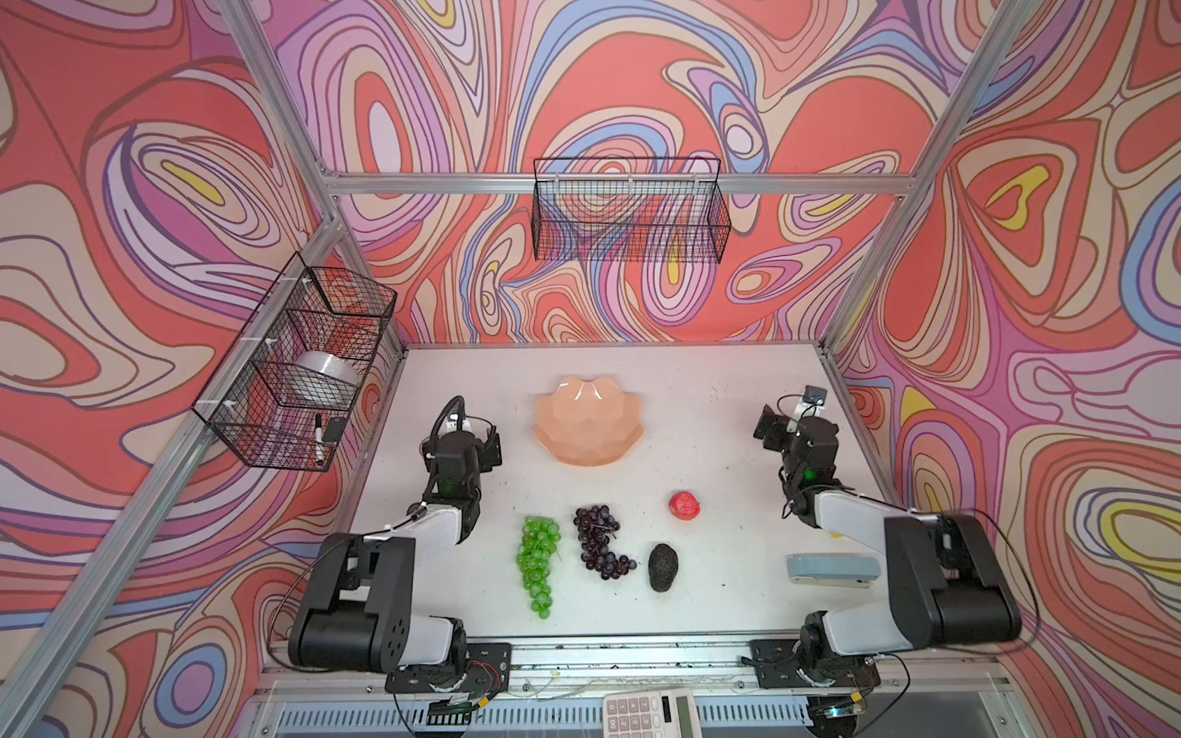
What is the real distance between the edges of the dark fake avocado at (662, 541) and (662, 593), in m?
0.088
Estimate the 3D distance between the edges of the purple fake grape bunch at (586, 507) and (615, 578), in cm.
13.8
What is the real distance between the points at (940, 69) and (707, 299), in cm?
60.0
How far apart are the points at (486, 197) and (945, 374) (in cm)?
98.4
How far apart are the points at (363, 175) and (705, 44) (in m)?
0.693
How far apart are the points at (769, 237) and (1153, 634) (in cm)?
86.8
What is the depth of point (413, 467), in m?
0.987
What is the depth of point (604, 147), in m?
0.897
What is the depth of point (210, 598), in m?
0.649
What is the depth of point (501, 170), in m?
0.928
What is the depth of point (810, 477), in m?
0.730
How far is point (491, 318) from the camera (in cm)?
121.0
